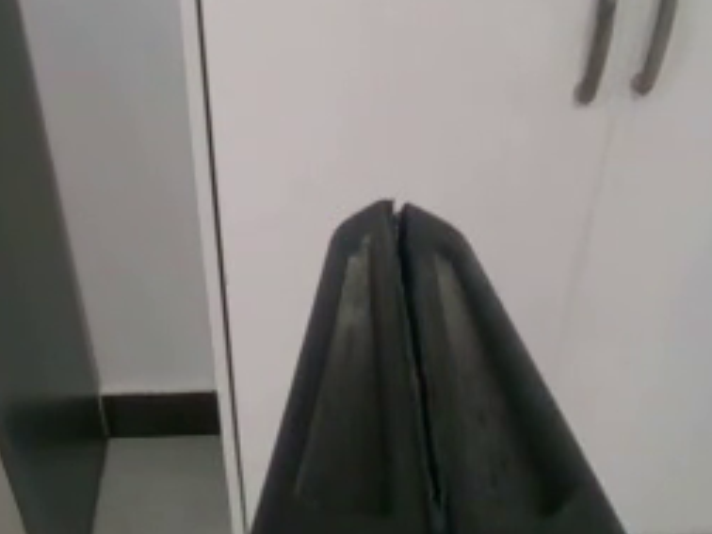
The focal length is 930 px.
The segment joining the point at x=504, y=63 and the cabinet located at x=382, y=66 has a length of 2.8 inches.
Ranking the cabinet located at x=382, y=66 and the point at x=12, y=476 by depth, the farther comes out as the point at x=12, y=476.
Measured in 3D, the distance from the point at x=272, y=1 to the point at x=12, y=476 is 19.0 inches.
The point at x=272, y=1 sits 20.6 inches from the camera.
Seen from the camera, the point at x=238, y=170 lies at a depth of 23.3 inches.
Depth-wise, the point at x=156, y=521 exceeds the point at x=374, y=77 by 19.5 inches.
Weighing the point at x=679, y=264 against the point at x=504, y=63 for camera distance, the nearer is the point at x=504, y=63.
